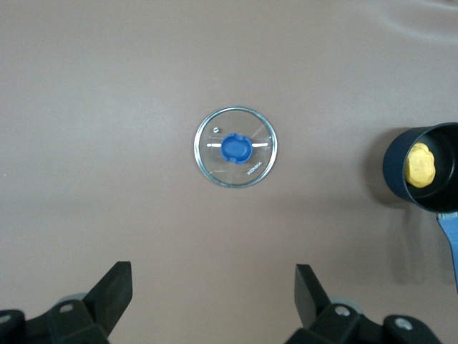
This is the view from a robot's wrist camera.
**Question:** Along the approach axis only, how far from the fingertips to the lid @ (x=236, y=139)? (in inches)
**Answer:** 15.2 in

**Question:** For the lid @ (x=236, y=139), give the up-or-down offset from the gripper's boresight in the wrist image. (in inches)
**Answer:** 3.9 in up

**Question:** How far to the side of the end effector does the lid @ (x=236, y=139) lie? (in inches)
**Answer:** 0.8 in to the right

